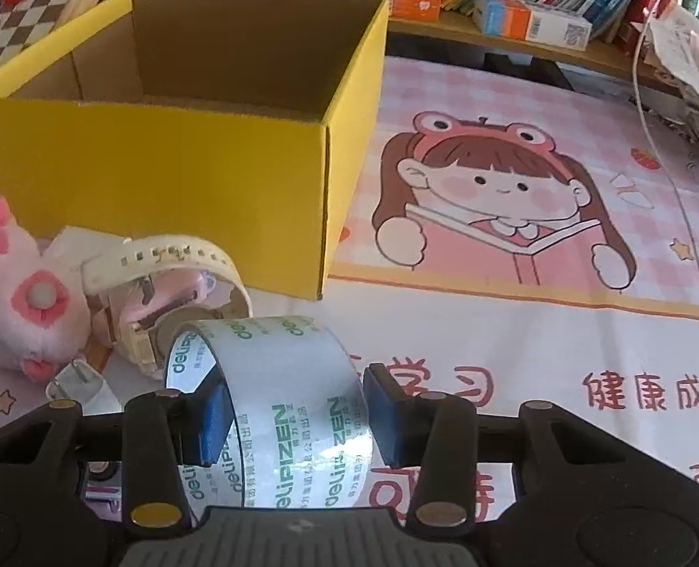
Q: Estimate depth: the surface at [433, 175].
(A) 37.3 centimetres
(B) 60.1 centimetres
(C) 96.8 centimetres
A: (A)
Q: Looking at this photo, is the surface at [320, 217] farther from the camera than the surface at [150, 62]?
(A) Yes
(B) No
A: (B)
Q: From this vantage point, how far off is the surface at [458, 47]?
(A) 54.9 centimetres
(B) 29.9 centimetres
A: (A)
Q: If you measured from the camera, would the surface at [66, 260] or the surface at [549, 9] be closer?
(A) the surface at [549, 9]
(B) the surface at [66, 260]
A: (B)
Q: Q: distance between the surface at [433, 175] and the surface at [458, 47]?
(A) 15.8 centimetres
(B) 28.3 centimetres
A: (B)
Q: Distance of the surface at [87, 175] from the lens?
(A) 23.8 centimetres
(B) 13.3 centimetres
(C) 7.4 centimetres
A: (A)
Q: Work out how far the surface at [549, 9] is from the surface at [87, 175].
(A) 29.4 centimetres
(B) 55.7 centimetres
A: (B)
